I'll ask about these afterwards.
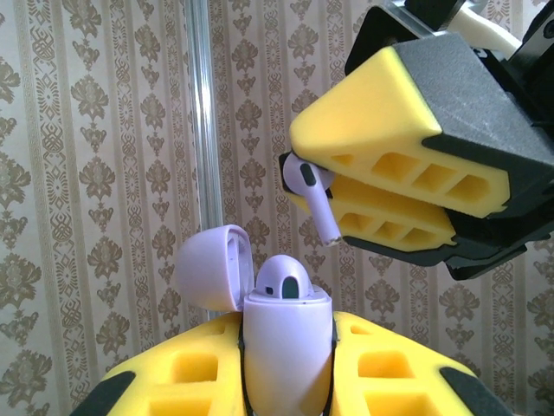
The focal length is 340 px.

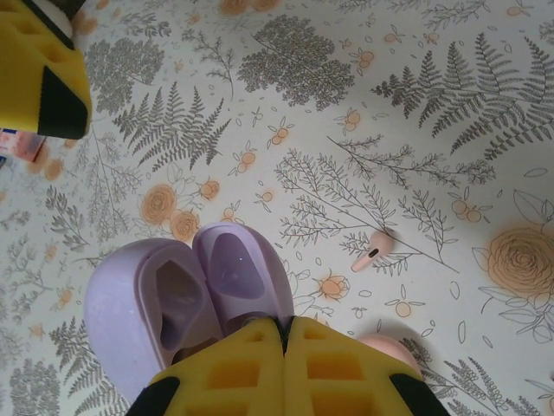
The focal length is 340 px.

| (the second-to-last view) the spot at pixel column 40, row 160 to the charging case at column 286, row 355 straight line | 55 cm |
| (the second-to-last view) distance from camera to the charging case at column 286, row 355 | 7 cm |
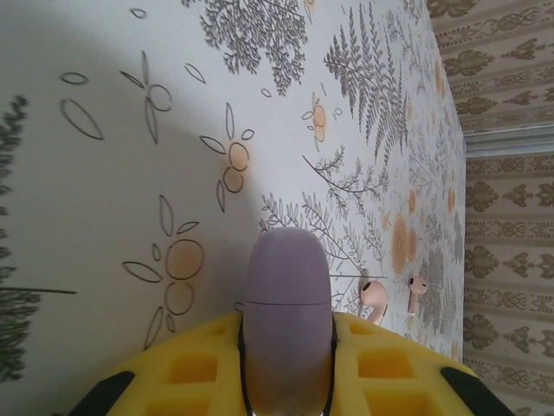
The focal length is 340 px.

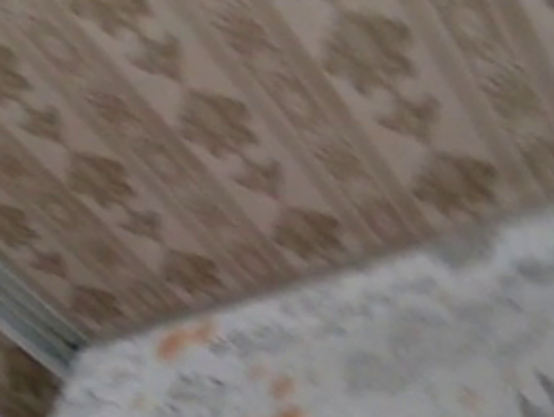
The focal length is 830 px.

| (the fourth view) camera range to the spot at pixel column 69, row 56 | 67 cm |
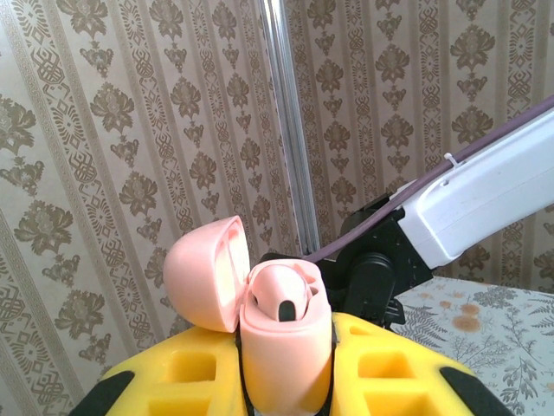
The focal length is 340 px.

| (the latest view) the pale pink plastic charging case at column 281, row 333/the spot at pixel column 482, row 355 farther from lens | The spot at pixel column 482, row 355 |
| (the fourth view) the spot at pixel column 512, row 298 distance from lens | 59 cm |
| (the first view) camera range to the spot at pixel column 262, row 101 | 76 cm |
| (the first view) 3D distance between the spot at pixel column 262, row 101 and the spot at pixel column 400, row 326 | 56 cm |
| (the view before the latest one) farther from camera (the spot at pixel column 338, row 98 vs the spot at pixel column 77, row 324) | The spot at pixel column 77, row 324 |
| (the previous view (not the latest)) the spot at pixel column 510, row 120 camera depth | 63 cm |
